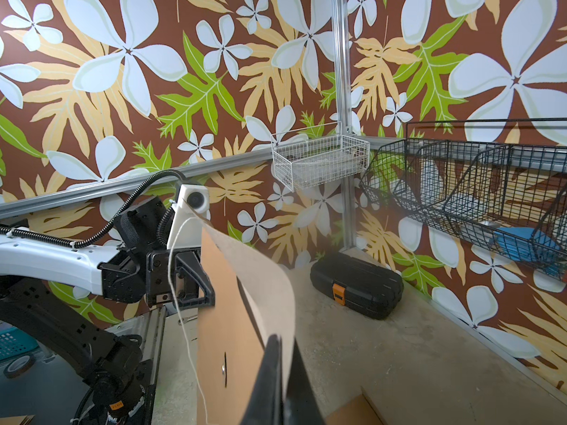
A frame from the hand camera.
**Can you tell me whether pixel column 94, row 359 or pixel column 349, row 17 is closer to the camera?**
pixel column 94, row 359

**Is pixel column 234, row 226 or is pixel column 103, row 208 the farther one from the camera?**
pixel column 234, row 226

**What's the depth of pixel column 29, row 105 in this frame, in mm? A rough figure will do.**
approximately 536 millimetres

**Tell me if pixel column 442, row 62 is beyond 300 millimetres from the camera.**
yes

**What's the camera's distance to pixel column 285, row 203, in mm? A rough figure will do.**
approximately 865 millimetres

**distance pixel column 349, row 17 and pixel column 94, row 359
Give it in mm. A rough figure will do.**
approximately 1002 millimetres

